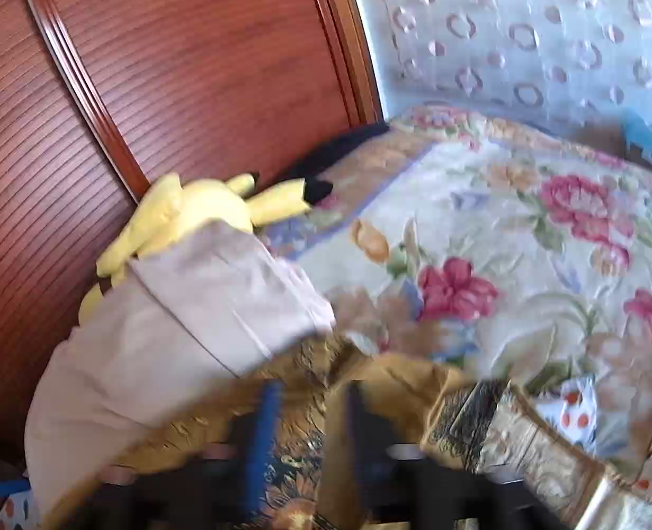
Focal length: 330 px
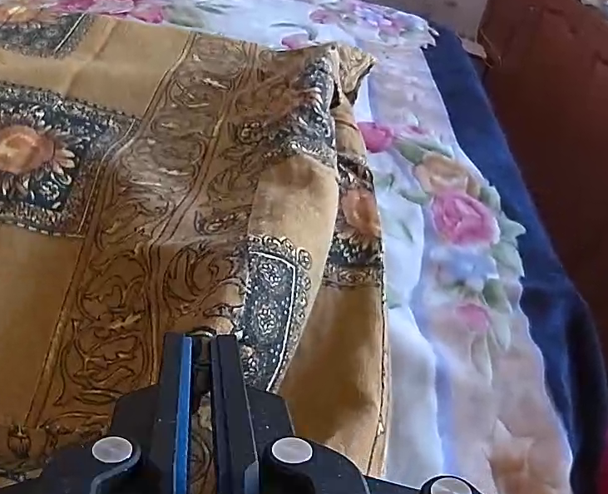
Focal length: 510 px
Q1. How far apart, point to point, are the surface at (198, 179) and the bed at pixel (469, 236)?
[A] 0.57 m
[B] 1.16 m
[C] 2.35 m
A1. A

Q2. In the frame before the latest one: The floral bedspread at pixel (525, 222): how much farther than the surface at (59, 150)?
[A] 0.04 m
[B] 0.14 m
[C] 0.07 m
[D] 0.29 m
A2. B

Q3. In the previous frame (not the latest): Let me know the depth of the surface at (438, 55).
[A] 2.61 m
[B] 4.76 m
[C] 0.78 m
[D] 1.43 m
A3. D

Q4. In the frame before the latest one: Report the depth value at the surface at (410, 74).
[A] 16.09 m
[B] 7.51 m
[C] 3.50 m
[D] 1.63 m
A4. D

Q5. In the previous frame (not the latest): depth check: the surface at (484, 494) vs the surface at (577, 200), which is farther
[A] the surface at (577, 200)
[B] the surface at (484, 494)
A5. A

